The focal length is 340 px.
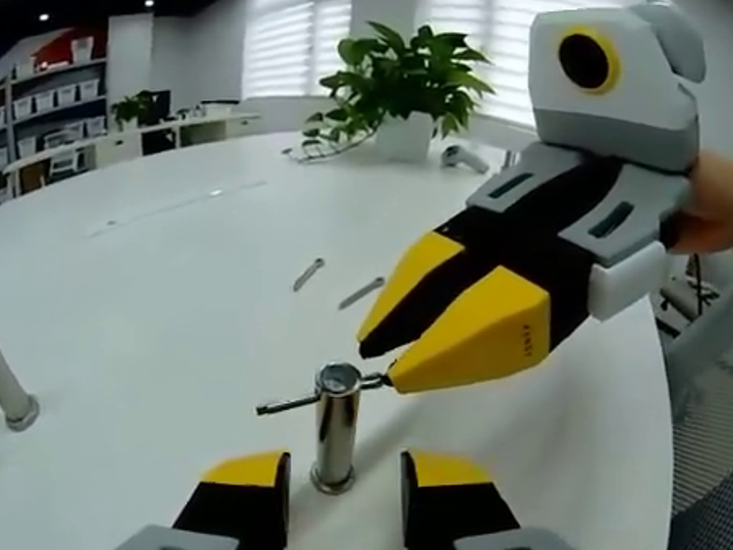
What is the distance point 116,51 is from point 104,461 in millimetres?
5526

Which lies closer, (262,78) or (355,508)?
(355,508)

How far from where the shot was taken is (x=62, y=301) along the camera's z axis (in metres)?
0.203

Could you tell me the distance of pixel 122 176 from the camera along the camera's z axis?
0.598 meters

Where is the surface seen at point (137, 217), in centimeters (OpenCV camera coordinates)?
(-29.4, -8.2, 37.1)

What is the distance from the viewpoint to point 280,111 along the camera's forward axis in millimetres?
3334

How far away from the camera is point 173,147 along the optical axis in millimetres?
3240

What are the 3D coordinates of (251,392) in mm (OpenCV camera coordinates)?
(-59, 60, 162)

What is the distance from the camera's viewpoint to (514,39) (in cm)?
181.8

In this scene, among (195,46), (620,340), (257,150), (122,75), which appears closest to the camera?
(620,340)

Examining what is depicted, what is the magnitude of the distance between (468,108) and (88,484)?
38.30 inches

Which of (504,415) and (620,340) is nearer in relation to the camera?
(504,415)

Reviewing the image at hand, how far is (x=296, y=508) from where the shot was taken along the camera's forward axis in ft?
0.365

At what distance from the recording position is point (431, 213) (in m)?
0.451

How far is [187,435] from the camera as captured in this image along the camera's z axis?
0.132 metres

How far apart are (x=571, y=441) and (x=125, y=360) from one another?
0.263 m

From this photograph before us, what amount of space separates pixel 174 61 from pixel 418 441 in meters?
5.936

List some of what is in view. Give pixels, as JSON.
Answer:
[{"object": "cotter pin", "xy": [286, 401]}]
